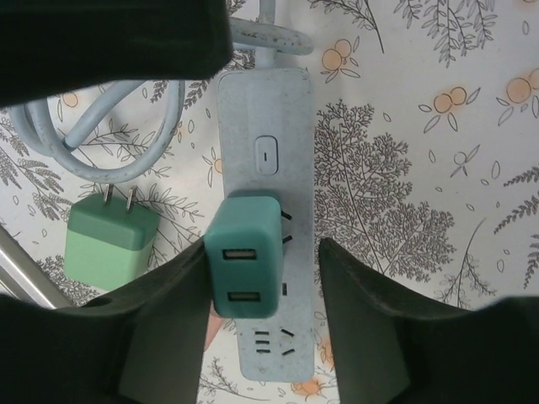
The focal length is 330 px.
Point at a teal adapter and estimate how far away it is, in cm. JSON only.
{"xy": [244, 235], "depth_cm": 11.8}
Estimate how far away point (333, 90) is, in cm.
17.0
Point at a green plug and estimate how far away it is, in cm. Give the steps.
Pixel: (111, 235)
Endpoints: (98, 287), (118, 198)
Size in pixels = sqrt((118 - 98)^2 + (287 - 198)^2) = 91 px
Physical size: about 5.1 cm
Distance from the camera = focal length * physical size / size in pixels = 330 * 5.1 / 91 = 18.5 cm
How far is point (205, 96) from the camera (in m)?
0.174
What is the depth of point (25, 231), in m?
0.204
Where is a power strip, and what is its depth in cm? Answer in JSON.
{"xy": [264, 104], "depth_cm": 14.7}
